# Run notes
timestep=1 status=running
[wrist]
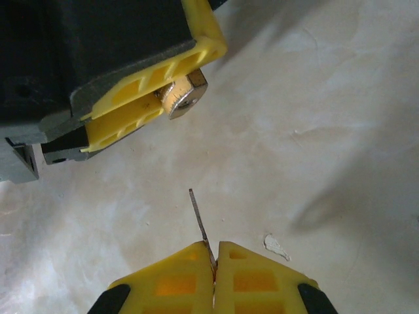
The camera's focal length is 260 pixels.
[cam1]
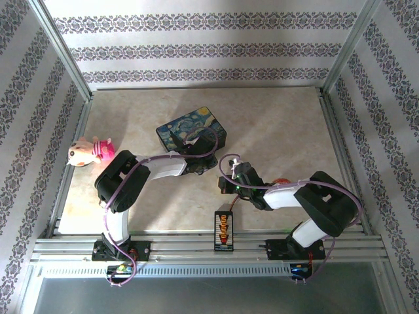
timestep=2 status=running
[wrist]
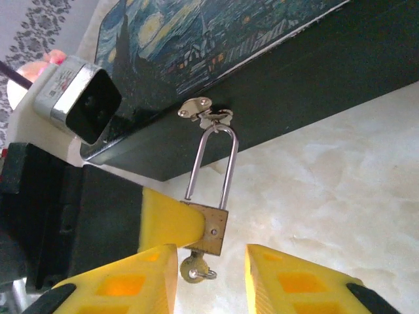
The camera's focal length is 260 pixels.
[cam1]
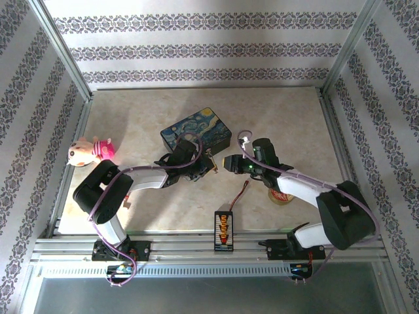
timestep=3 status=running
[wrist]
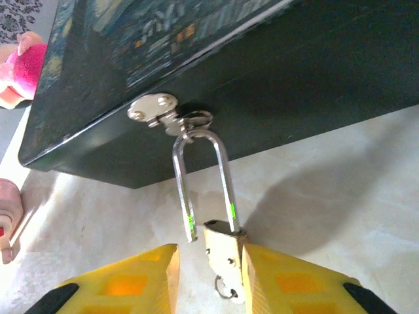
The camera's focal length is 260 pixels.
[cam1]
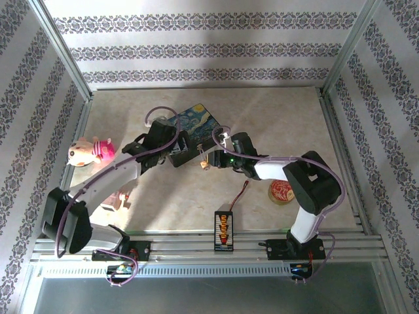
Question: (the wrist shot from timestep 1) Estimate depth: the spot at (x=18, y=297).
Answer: 21.2 cm.

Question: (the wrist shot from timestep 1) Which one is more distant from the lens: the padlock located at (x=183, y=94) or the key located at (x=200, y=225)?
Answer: The key.

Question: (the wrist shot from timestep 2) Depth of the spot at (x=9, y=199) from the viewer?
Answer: 10.7 cm.

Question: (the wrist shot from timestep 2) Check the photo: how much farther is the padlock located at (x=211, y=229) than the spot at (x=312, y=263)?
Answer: 7.0 cm.

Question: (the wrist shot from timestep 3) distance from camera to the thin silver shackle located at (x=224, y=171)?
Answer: 12.1 cm.

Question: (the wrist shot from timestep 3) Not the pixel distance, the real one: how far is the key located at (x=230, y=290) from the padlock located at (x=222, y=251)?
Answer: 2.2 cm.

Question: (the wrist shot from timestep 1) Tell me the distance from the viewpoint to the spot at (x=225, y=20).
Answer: 14.3 cm.

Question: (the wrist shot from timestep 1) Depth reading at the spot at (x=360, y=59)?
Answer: 9.7 cm.

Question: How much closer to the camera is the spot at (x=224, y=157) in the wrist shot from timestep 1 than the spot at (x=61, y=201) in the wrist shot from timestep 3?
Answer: 17.6 cm.

